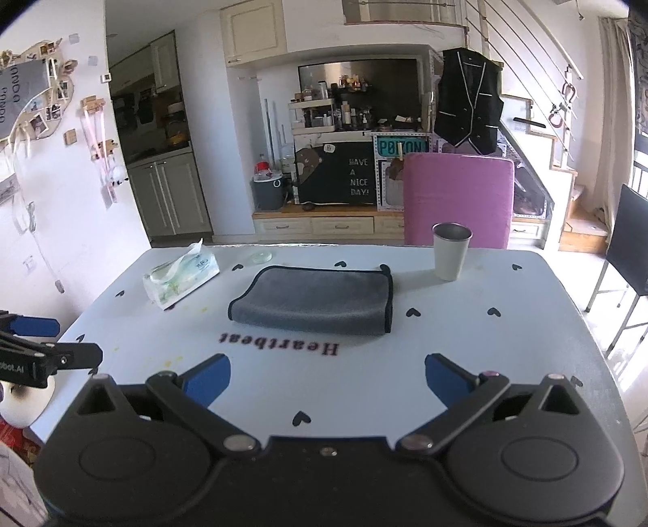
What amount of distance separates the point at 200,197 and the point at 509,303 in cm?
251.2

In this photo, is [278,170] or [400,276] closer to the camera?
[400,276]

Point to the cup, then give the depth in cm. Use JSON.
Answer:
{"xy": [450, 253], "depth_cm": 55.7}

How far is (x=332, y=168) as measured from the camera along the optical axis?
2.133 m

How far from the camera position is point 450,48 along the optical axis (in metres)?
1.374

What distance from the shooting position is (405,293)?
0.582 m

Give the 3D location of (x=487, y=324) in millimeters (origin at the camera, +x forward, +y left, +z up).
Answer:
(483, -282, -77)

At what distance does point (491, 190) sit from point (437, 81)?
0.798 metres

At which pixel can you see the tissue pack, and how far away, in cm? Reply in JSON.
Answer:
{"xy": [180, 277], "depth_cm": 61.8}

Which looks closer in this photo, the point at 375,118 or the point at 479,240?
the point at 479,240

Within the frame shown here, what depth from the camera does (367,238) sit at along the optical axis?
7.576 ft

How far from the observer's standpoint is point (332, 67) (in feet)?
6.443

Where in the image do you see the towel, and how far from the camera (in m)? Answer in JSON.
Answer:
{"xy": [320, 301], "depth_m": 0.567}

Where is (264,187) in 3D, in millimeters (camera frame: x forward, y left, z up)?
(2301, 528, 754)

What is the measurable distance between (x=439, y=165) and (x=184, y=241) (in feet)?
7.656

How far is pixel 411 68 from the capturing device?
1877mm

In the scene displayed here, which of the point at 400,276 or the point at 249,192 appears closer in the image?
the point at 400,276

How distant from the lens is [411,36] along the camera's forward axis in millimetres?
1384

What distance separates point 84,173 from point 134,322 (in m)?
0.867

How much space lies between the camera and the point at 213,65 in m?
1.683
